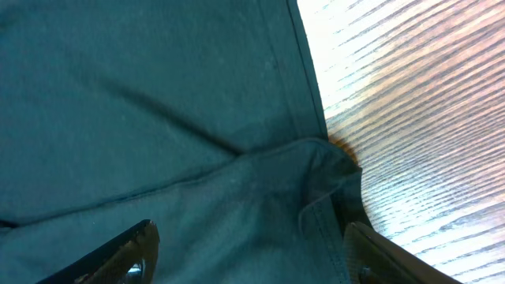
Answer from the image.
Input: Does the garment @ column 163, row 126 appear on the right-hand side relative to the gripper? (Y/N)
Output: N
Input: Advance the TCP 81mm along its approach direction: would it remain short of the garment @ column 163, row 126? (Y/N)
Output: Y
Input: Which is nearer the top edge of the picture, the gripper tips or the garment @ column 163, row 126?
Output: the garment @ column 163, row 126
